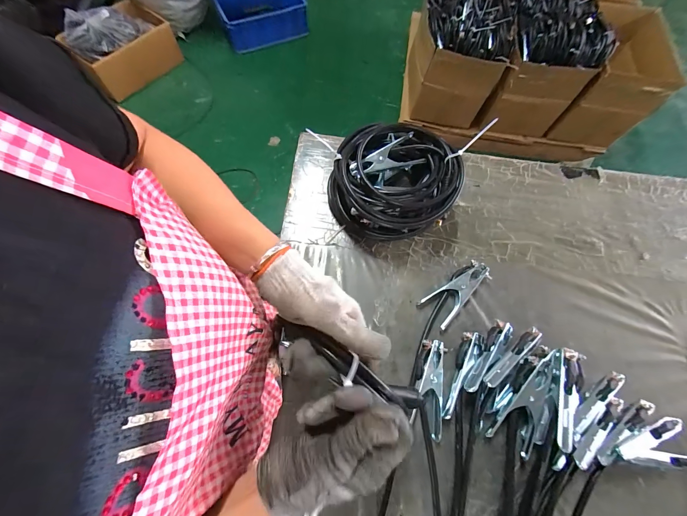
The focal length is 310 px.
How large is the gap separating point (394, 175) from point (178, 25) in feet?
6.727

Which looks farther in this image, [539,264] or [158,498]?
[539,264]

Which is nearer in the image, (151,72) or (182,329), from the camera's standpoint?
(182,329)

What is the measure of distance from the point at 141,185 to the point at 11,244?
0.084 metres

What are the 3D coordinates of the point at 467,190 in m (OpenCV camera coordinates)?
(0.241, -0.131, 0.596)

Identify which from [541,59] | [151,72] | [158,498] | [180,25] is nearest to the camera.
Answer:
[158,498]

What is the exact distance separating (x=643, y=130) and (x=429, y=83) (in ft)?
4.623

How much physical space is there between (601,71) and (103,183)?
1574 mm

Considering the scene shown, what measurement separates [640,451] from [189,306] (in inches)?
22.82

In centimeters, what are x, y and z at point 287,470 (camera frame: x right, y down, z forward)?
(-4.2, 16.0, 23.1)

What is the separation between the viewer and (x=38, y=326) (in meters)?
0.140

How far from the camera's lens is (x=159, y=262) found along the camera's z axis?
7.62 inches

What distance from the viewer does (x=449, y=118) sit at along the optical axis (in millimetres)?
1410

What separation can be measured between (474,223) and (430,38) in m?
0.927

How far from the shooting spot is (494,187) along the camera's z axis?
23.65 inches

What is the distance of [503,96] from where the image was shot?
4.060 ft

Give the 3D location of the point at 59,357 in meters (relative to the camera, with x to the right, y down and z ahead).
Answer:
(-0.136, 0.048, 0.146)

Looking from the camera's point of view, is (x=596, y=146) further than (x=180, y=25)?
No

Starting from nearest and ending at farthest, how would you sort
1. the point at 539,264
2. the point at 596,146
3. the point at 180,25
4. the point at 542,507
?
1. the point at 542,507
2. the point at 539,264
3. the point at 596,146
4. the point at 180,25

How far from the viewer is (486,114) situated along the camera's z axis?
1.332 metres

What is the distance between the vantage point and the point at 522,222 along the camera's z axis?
23.03 inches

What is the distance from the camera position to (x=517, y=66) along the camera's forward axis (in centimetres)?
110.9

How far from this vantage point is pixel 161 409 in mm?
186
